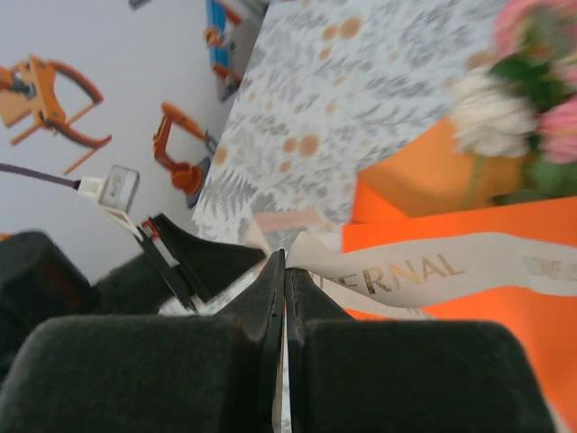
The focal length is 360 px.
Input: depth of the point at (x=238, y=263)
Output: About 377 millimetres.
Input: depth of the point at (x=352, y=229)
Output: About 439 millimetres.
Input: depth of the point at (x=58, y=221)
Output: About 612 millimetres.
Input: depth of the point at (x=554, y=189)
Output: About 324 millimetres.
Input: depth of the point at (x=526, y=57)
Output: About 345 millimetres.
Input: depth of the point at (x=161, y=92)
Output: About 678 millimetres.
